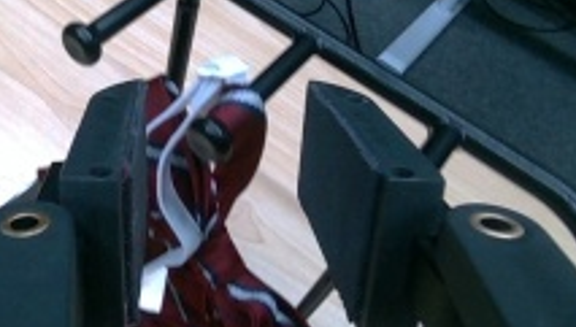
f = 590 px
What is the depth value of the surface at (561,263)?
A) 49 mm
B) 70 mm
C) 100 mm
B)
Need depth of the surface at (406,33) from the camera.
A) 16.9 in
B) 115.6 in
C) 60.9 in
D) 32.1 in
C)
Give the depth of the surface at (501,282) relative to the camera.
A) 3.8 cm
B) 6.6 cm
B)
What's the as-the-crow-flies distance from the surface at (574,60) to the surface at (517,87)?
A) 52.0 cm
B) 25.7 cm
B)
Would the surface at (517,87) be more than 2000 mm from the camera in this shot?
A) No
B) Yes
A)
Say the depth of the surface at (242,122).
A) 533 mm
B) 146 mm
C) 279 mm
B)
